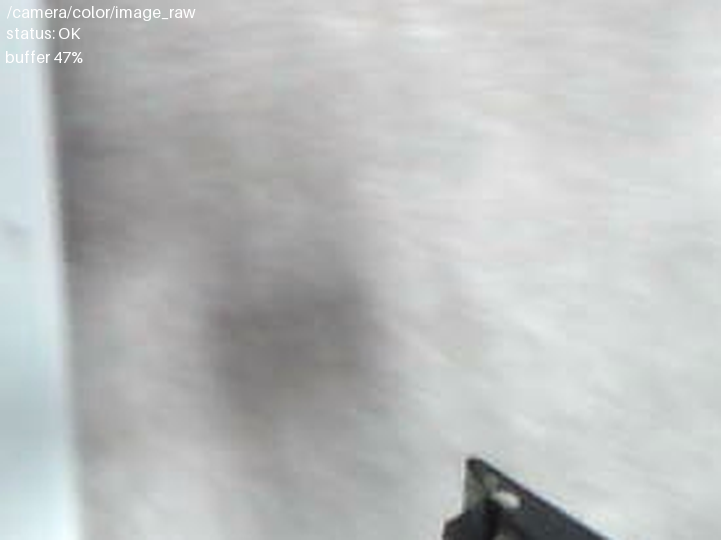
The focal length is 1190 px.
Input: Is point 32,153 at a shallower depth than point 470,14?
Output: Yes
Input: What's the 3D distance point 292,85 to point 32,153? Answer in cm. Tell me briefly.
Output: They're about 4.6 centimetres apart.
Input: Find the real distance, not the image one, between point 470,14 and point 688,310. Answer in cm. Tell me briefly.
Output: Looks like 6.5 centimetres.
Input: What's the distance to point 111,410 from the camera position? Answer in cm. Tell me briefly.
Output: 16.9 centimetres, roughly.
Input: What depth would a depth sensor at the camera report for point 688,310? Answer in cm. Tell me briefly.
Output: Its depth is about 21.9 centimetres.
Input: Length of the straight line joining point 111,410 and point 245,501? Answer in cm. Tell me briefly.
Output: 2.4 centimetres
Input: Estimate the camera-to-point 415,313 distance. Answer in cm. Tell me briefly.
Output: 19.4 centimetres from the camera.
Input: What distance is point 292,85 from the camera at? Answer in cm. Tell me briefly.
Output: The depth is 19.2 centimetres.
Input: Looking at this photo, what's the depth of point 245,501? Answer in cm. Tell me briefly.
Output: The camera is 17.6 centimetres from point 245,501.
